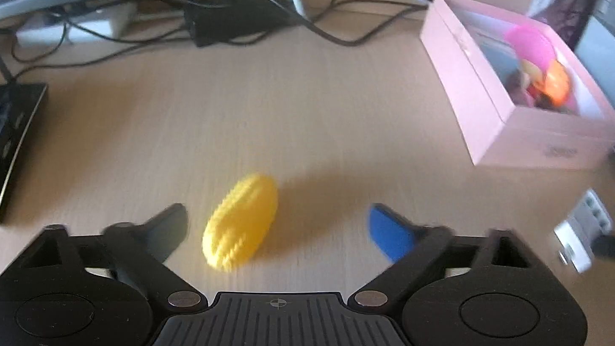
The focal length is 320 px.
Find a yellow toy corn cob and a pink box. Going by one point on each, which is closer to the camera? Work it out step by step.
Yellow toy corn cob: at (240, 221), depth ~ 17.4 cm
Pink box: at (505, 101), depth ~ 19.8 cm
Comparison: 17.4 < 19.8
Closer to the camera: yellow toy corn cob
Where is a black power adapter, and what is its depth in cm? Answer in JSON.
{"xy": [240, 14], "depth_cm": 32.4}
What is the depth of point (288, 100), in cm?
28.0
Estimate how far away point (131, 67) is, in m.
0.307
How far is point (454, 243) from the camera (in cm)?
8.5
